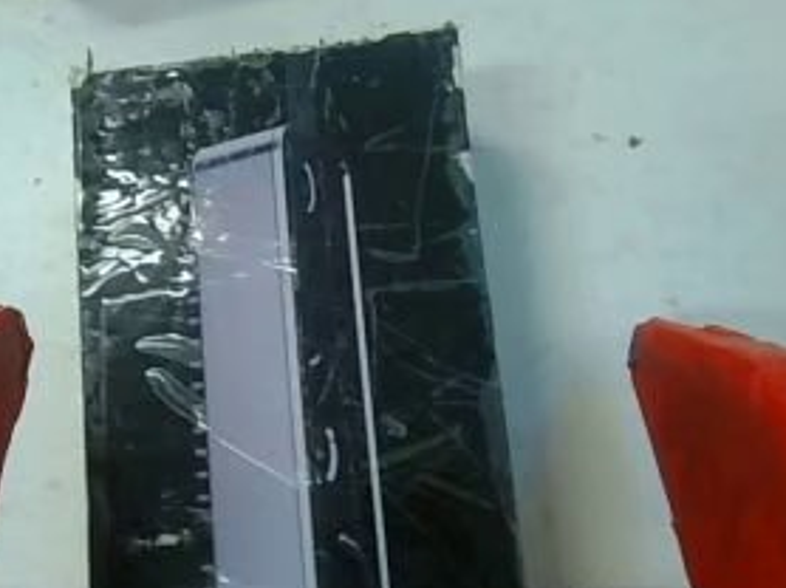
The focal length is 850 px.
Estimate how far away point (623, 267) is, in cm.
13.4
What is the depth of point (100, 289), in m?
0.11
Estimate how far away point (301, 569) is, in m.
0.10
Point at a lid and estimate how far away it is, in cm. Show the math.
Position in the image: (292, 354)
Opposite edges: (83, 376), (491, 332)
Apparent size = sqrt((491 - 83)^2 + (376 - 332)^2) = 410 px
Actual size ≈ 5.3 cm
Depth = focal length * actual size / apparent size = 850 * 5.3 / 410 = 11.0 cm
